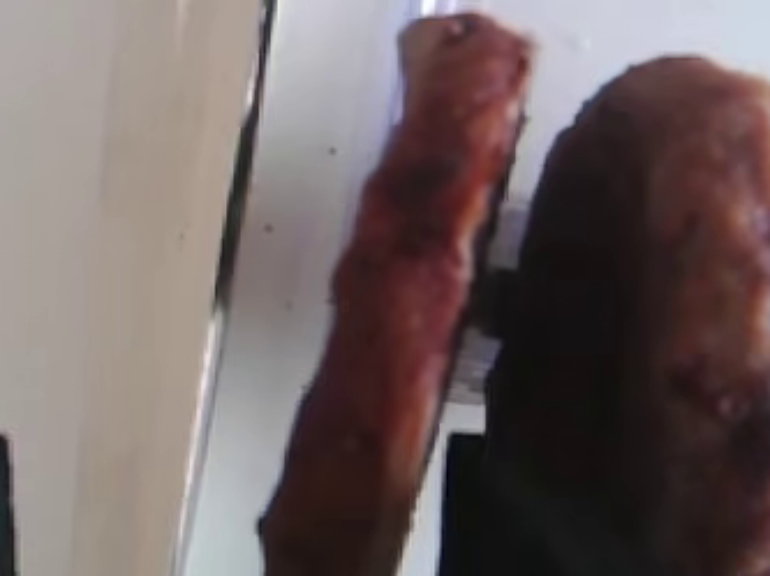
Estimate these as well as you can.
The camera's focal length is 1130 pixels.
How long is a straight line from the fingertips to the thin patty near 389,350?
about 2.9 centimeters
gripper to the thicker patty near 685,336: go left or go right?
right
